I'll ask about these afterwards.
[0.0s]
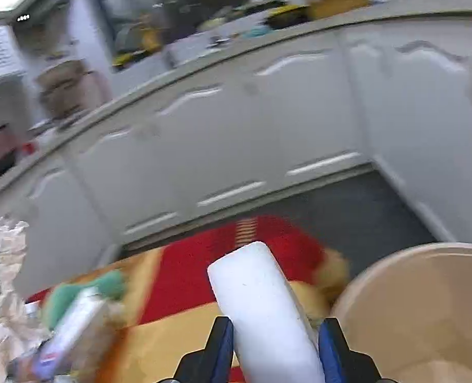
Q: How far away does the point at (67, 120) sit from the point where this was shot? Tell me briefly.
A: Looks like 180.4 cm.
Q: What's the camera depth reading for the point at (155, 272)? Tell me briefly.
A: Close to 40.7 cm.
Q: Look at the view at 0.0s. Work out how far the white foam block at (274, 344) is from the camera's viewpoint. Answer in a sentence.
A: It's about 10.3 cm away.
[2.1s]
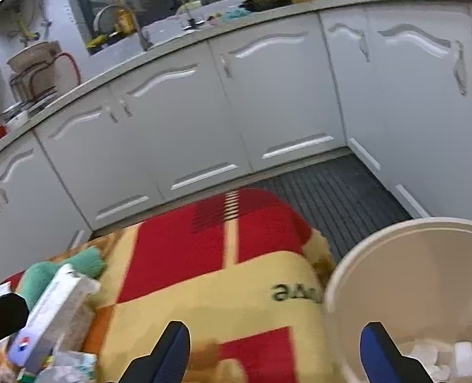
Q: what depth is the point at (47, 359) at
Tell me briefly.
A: 22.9 cm.
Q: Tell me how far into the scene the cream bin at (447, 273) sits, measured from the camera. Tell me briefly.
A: Looks like 35.3 cm.
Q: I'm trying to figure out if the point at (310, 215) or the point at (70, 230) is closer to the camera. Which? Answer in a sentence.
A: The point at (310, 215) sits closer.
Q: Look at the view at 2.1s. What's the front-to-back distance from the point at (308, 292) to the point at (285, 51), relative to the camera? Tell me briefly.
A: 98.9 cm more distance.
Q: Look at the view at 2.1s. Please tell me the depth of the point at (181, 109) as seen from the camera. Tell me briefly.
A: Roughly 133.7 cm from the viewpoint.
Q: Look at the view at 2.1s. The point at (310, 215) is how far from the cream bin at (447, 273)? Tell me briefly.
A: approx 82.2 cm
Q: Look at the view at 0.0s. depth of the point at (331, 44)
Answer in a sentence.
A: It's roughly 119.5 cm from the lens.
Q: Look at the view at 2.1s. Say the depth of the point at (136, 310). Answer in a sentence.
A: The point at (136, 310) sits about 28.5 cm away.
